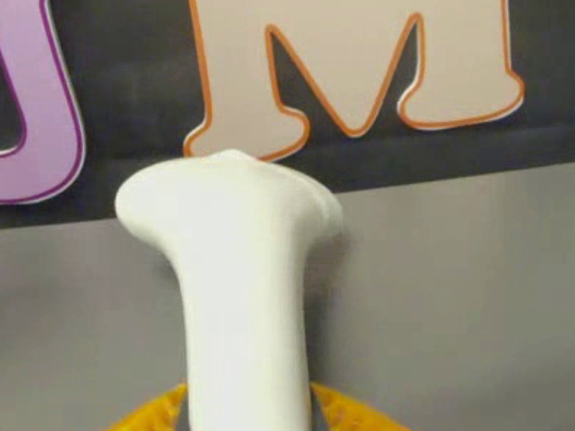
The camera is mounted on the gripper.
How distant is the plain grey table at (x=553, y=314) from point (x=340, y=251)?
1) 0.12 meters
2) 0.22 meters
Answer: 1)
Distance of point (x=22, y=103) relative to point (x=437, y=412)?
1) 0.12 meters
2) 0.47 meters
3) 0.95 meters
4) 0.23 meters
Answer: 2)
Work out how far the plain grey table at (x=553, y=314) is from the camera's viewpoint.
1) 0.09 meters
2) 0.18 meters
3) 0.36 meters
4) 0.72 meters
Answer: 2)
